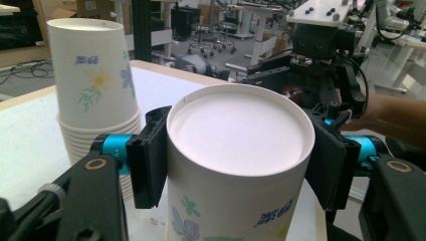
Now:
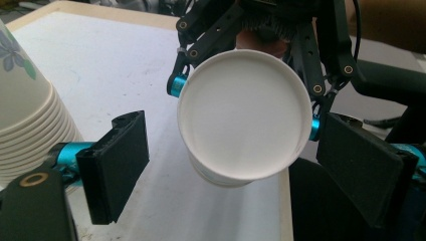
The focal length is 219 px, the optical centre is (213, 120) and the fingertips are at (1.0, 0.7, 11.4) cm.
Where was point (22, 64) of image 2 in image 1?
[131, 86]
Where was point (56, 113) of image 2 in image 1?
[136, 129]
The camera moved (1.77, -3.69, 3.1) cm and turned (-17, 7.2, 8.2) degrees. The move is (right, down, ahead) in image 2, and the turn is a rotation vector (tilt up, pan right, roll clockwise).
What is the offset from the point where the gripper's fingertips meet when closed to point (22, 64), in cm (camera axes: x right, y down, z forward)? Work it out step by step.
In image 1: (131, 86)
Lens distortion: small
With the camera's turn undone = (131, 86) rotated by (17, -7.2, -8.2) degrees = (78, 26)
Disparity in x = 78 - 22 = 56 px
Pixels from centre = 78 - 213 = -135 px
Depth = (focal length * move right - pixels from centre * move ahead) / disparity = (219 * 1.77 - (-135) * 3.1) / 56 = (387.63 - (-418.5)) / 56 = 806.13 / 56 = 14.4 cm
Right of the camera = (x - centre x) * depth / focal length = (22 - 213) * 14.4 / 219 = -12.6 cm
Down from the camera = (y - centre y) * depth / focal length = (64 - 120) * 14.4 / 219 = -3.7 cm
From the fingertips = (right, down, depth) - fingertips = (-12.6, -3.7, 14.4) - (1.0, 0.7, 11.4) = (-13.6, -4.4, 3.0) cm
Between the fingers? no
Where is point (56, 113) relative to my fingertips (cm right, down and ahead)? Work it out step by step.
In image 1: (136, 129)
Lens distortion: small
With the camera's turn undone = (136, 129) rotated by (17, -7.2, -8.2) degrees = (98, 76)
Disparity in x = 98 - 56 = 42 px
Pixels from centre = 98 - 213 = -115 px
Depth = (focal length * move right - pixels from centre * move ahead) / disparity = (219 * 1.77 - (-115) * 3.1) / 42 = (387.63 - (-356.5)) / 42 = 744.13 / 42 = 17.7 cm
Right of the camera = (x - centre x) * depth / focal length = (56 - 213) * 17.7 / 219 = -12.7 cm
Down from the camera = (y - centre y) * depth / focal length = (113 - 120) * 17.7 / 219 = -0.6 cm
From the fingertips = (right, down, depth) - fingertips = (-12.7, -0.6, 17.7) - (1.0, 0.7, 11.4) = (-13.7, -1.3, 6.3) cm
Between the fingers? no
